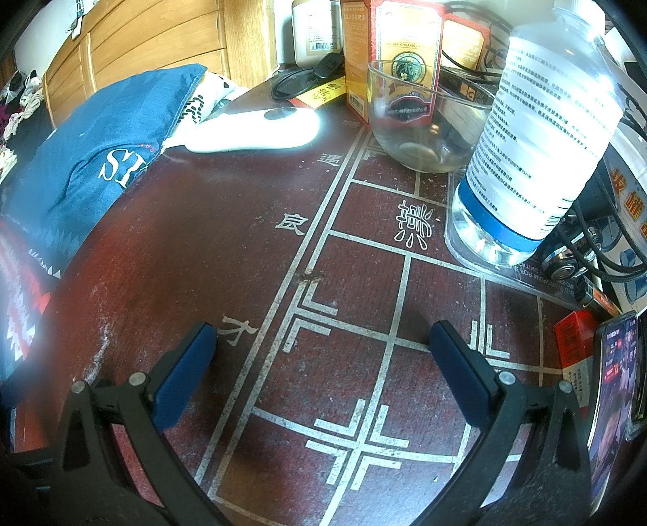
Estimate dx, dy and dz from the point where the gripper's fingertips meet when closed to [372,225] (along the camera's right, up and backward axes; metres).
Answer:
(0.028, 0.059, -0.013)

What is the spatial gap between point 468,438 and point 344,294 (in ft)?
0.305

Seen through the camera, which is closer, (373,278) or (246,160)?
(373,278)

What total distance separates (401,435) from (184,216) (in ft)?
0.573

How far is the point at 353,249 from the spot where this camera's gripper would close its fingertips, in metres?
0.047

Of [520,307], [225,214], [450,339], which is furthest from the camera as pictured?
[225,214]

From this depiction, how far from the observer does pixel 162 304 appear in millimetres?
114

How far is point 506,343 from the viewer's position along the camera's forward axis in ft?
0.329

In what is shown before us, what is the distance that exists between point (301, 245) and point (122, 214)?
0.155 m

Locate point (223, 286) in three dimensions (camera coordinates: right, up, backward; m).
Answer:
(-0.050, -0.012, -0.121)

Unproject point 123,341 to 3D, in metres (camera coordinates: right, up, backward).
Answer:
(-0.109, -0.043, -0.101)

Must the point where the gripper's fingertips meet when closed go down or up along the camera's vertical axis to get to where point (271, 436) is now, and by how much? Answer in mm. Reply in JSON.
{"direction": "down", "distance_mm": 33}

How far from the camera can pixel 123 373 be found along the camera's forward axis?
3.60 inches

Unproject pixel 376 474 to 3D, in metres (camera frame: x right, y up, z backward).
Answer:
(0.022, -0.085, -0.073)

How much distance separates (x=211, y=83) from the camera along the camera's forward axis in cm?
28.4

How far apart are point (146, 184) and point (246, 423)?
0.203 m

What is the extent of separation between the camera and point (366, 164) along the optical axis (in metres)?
0.175

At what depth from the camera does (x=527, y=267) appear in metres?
0.125

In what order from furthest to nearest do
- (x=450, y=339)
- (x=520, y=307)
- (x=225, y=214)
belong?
(x=225, y=214) > (x=520, y=307) > (x=450, y=339)

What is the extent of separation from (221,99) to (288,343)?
14.13 inches

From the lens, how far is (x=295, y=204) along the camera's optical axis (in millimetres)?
151

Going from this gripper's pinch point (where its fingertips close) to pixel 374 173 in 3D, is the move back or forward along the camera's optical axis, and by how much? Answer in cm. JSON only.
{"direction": "forward", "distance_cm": 4.0}

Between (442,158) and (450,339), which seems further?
(442,158)

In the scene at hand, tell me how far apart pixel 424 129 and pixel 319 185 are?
0.081 m

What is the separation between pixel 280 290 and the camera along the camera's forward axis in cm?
12.0

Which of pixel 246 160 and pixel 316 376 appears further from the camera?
pixel 246 160

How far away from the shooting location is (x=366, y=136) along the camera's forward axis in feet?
0.654
